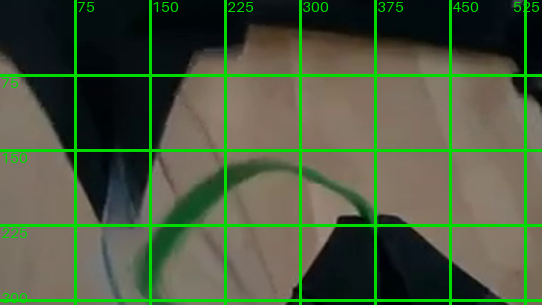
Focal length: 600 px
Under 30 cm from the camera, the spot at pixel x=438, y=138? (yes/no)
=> no
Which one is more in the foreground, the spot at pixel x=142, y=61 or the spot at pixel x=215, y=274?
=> spot at pixel x=142, y=61
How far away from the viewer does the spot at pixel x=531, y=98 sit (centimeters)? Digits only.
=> 57
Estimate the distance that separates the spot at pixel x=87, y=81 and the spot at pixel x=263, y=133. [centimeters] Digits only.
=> 31
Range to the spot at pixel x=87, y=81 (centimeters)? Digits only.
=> 15
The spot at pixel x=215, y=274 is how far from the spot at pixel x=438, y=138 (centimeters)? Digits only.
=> 23
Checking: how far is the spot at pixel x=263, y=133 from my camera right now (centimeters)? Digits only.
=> 46
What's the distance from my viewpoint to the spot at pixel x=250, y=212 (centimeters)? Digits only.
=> 41
